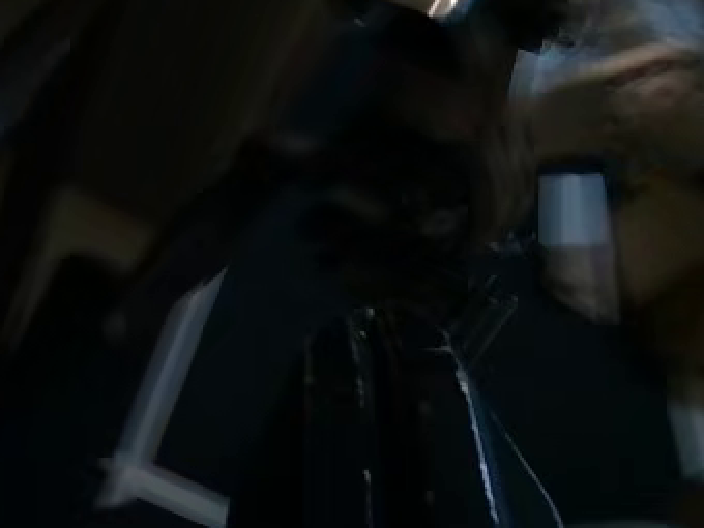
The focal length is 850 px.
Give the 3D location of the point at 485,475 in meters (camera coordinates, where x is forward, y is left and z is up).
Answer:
(0.077, -0.012, -0.019)

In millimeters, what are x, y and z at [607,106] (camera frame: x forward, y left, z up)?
(318, -95, 59)

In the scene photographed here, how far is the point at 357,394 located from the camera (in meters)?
0.084

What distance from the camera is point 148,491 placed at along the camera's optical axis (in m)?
0.978

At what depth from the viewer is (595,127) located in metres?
0.323

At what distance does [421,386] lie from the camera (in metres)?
0.076

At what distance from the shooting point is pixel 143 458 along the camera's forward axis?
99.9 centimetres

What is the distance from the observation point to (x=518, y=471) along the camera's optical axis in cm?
8.1

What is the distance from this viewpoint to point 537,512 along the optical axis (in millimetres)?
78

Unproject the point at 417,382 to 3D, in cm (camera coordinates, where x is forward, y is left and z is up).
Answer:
(7.7, -0.6, -1.1)

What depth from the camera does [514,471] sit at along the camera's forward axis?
8.0cm

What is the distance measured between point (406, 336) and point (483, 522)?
1.7 centimetres

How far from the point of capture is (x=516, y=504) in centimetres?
7.7
